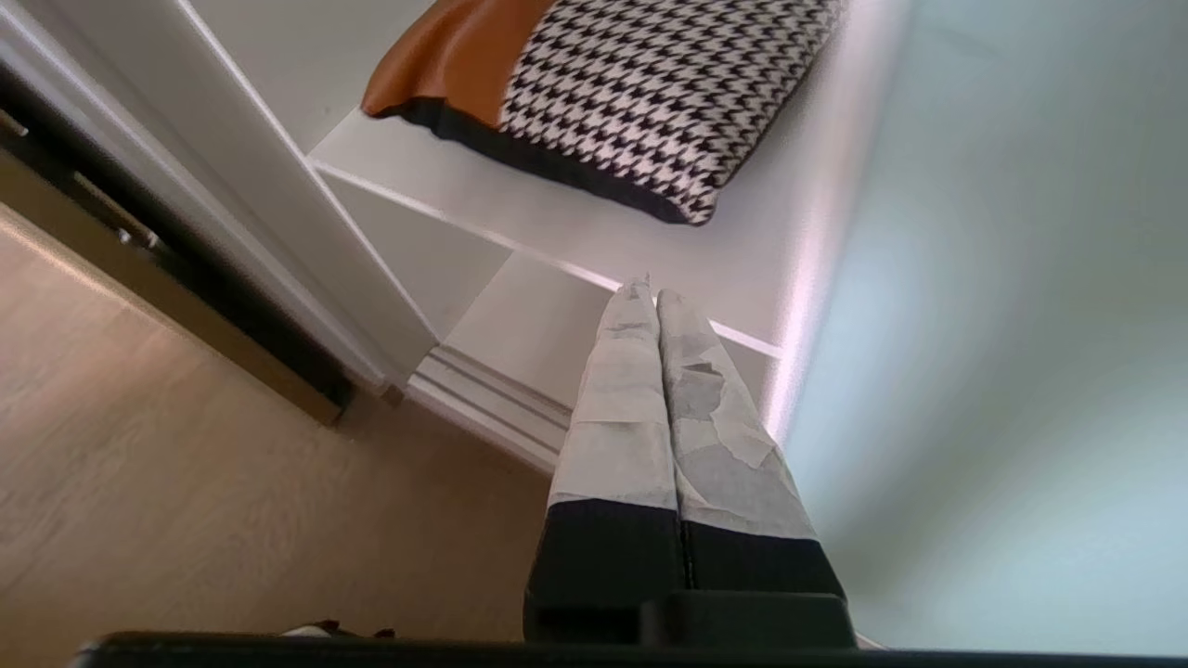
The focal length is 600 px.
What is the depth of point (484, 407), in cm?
103.4
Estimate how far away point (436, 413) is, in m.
1.109
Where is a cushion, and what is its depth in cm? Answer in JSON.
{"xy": [630, 83], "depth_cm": 49.9}
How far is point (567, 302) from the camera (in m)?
1.090
